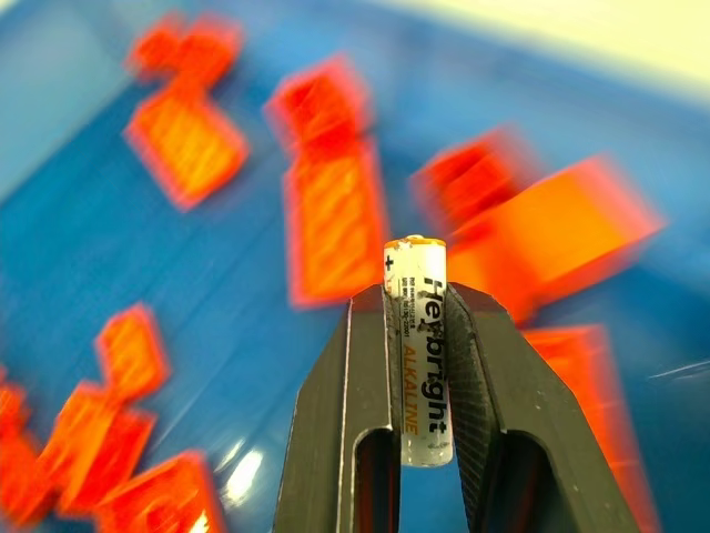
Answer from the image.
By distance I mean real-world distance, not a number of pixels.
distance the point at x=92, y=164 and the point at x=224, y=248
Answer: Around 10.5 centimetres.
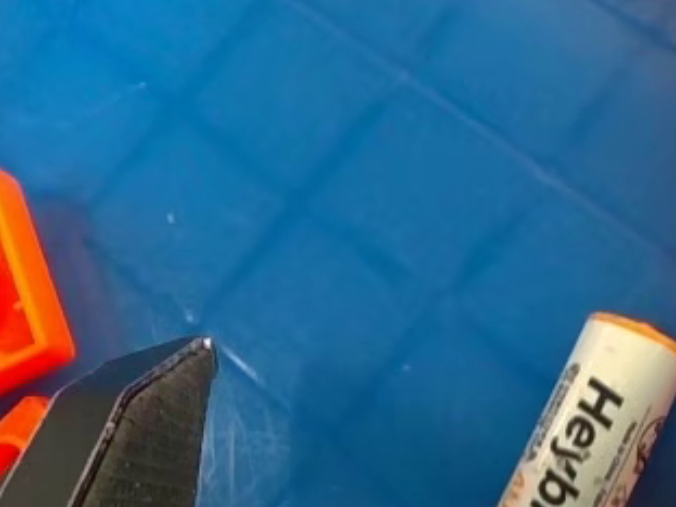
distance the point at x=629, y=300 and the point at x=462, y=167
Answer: Around 3.2 centimetres.
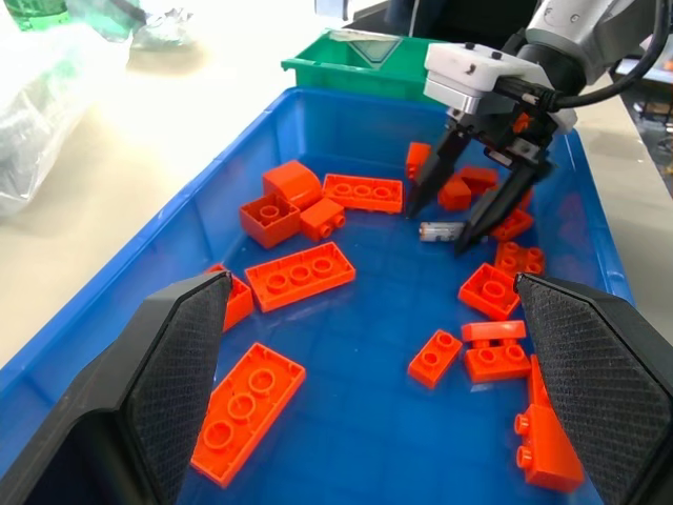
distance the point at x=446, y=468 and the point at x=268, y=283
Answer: Around 13.2 centimetres.
